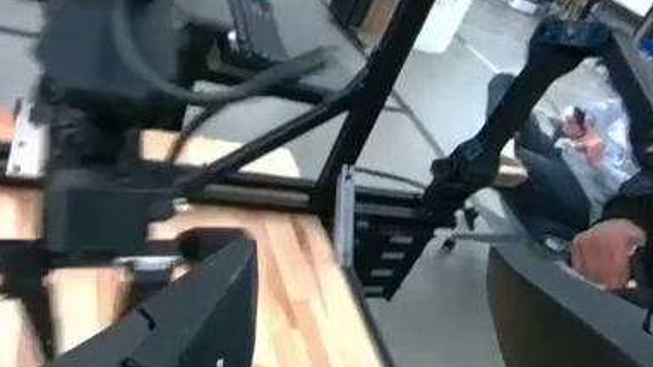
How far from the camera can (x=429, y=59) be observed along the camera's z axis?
14.522 feet

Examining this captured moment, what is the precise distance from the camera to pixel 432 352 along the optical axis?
1994mm

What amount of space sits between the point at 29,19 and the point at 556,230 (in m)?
2.631

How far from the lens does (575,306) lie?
0.078m

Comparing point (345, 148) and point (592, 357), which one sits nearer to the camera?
point (592, 357)

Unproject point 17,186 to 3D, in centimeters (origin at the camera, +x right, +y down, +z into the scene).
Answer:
(-38.9, 0.3, 70.0)

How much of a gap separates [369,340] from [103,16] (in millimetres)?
562

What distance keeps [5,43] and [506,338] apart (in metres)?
2.858

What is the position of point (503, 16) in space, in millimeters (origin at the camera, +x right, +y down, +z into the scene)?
(1780, -1686, 5527)

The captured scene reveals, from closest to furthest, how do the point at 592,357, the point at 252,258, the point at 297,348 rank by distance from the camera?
the point at 592,357 → the point at 252,258 → the point at 297,348

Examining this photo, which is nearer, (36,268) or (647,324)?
(647,324)

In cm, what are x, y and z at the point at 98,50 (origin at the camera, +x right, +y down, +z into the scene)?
(-10.9, -6.4, 26.5)

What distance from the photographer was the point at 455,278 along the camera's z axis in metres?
2.379

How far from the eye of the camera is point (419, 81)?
3.942 meters

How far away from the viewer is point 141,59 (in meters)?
0.269

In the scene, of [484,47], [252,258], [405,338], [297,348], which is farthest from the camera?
[484,47]

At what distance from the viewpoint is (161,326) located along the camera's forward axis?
7.0 centimetres

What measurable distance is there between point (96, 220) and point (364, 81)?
0.531 m

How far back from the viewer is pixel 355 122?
80.2cm

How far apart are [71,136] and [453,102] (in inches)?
147.78

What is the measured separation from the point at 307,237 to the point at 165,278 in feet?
1.686

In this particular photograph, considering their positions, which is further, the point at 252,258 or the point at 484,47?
the point at 484,47

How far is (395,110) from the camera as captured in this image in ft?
11.195
